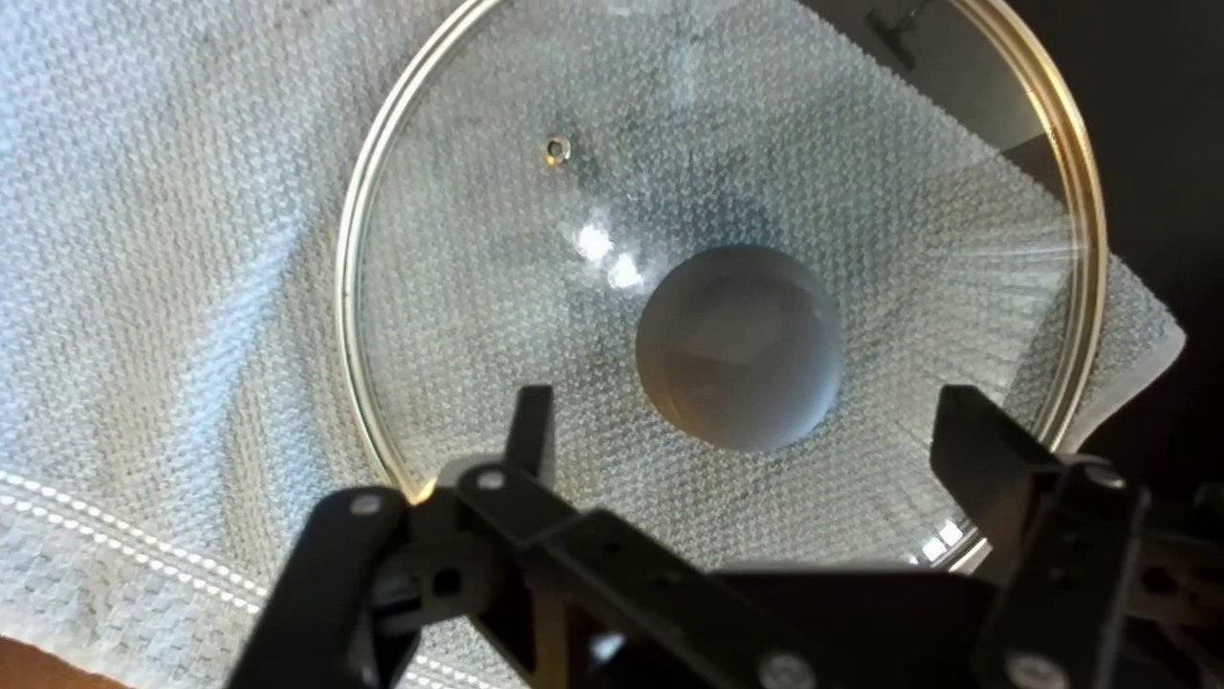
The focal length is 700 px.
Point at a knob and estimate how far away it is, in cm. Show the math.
Position in the image: (741, 350)
Edges: (635, 349), (841, 349)
Apparent size = 841 - 635 = 206 px
Real size ≈ 5.9 cm
Distance from the camera = focal length × real size / apparent size = 700 × 5.9 / 206 = 20.0 cm
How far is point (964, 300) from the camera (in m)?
0.253
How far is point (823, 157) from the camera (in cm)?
24.1
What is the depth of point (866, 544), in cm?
27.6
